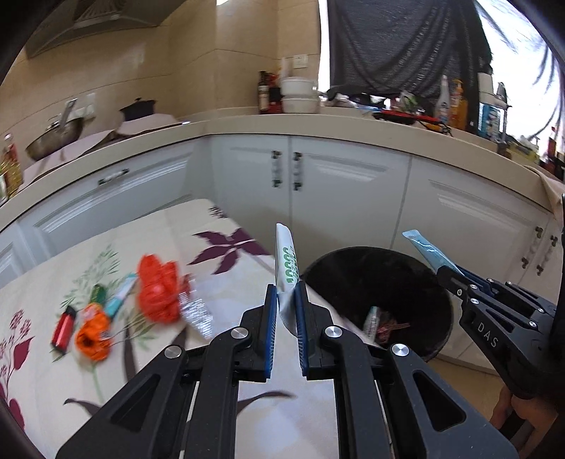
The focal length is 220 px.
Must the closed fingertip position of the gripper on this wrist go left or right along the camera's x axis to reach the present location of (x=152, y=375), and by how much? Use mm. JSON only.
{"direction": "left", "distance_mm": 44}

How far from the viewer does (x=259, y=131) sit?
0.608m

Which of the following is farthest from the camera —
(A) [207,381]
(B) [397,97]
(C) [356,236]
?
(B) [397,97]

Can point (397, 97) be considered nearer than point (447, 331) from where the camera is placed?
No

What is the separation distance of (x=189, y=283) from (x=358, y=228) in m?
0.490

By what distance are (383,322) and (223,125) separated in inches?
30.31

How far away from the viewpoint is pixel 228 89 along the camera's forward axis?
809mm

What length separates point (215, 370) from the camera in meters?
0.057

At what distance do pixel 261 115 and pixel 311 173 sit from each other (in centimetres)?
23.4

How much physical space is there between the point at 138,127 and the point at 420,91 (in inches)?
48.06

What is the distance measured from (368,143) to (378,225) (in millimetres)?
221

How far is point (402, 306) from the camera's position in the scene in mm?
390

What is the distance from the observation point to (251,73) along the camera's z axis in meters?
0.858

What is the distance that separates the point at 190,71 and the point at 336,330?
1.254 meters

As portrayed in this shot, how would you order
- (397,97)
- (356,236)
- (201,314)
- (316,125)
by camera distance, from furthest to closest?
(397,97) > (356,236) > (316,125) > (201,314)

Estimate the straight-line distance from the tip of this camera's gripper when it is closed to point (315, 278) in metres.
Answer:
0.255

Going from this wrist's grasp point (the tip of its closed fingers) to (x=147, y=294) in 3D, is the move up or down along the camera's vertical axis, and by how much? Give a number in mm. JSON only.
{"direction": "down", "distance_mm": 23}

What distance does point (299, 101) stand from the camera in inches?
34.81

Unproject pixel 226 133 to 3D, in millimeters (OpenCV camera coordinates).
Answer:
(-215, -376, 703)

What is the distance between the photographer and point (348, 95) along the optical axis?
82.2 centimetres

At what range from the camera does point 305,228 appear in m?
0.707

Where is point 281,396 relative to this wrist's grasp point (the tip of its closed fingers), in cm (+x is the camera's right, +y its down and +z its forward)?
(-0.3, 9.1, 0.6)

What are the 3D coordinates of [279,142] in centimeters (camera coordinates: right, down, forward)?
(-2.0, -28.2, 60.5)

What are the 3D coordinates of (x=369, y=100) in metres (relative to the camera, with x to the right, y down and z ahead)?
(0.398, -0.647, 0.821)

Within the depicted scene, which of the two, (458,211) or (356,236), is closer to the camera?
(458,211)

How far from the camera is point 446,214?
416mm

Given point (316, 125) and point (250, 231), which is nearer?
point (316, 125)
